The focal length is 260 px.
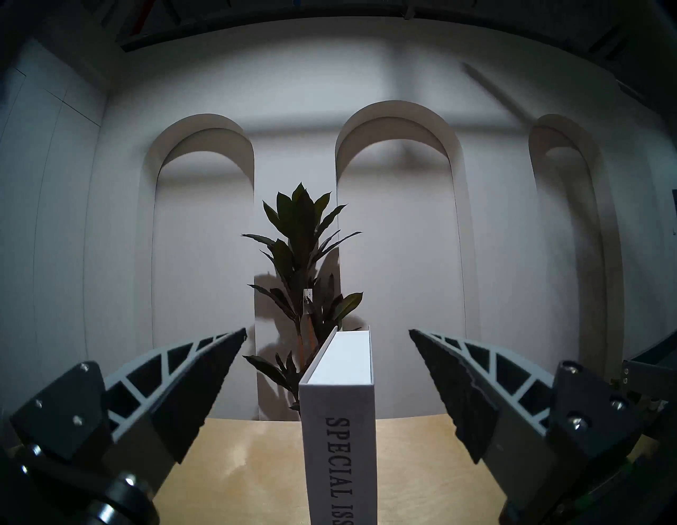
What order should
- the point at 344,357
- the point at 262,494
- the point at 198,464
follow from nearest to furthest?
the point at 344,357
the point at 262,494
the point at 198,464

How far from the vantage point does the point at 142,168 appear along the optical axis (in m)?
1.537

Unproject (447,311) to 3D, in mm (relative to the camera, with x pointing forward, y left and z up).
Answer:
(1603, -741, -325)

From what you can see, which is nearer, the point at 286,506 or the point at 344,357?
the point at 344,357

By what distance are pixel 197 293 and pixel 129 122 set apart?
1.315 metres

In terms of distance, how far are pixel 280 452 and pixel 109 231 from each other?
1.799m

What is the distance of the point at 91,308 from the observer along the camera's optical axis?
4.740ft

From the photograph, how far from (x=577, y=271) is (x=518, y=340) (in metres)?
0.828

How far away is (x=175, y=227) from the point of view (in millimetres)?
1681

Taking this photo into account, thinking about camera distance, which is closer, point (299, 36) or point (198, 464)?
point (198, 464)

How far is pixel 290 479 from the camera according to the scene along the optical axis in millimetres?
367

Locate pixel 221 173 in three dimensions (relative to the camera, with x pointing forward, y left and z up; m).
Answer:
(1.711, 0.757, 0.600)

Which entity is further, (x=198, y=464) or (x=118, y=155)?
(x=118, y=155)

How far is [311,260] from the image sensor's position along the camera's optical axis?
1.345 meters

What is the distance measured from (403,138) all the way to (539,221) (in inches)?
40.99

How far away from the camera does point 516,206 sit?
1.467 m

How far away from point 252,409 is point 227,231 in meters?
1.153

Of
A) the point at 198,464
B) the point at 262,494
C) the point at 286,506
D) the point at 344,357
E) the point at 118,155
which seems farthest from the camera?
the point at 118,155

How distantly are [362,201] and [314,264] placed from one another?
562 millimetres

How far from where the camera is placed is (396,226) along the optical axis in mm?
1667

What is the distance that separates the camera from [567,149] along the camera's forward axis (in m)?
1.694

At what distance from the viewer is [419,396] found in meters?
1.564

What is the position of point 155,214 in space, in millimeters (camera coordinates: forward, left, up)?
(1691, 1243, 323)
